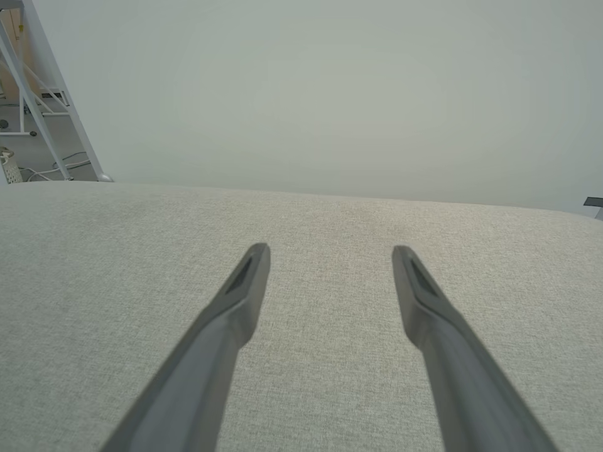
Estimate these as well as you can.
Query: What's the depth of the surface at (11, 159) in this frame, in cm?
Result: From where the picture was taken, the surface at (11, 159) is about 130.1 cm away.
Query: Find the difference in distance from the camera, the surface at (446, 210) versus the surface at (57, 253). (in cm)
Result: The range offset of the surface at (446, 210) beyond the surface at (57, 253) is 6.3 cm.
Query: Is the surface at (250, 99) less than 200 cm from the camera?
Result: yes
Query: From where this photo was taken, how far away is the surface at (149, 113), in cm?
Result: The surface at (149, 113) appears at a camera distance of 69.8 cm.
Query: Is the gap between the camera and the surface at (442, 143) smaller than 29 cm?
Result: no
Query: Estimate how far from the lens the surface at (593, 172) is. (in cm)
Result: The scene depth at the surface at (593, 172) is 54.1 cm.
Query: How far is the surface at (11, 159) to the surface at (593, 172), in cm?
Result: As the crow flies, the surface at (11, 159) to the surface at (593, 172) is 193.1 cm.
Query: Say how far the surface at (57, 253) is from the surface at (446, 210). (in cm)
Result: The actual distance between the surface at (57, 253) and the surface at (446, 210) is close to 48.7 cm.
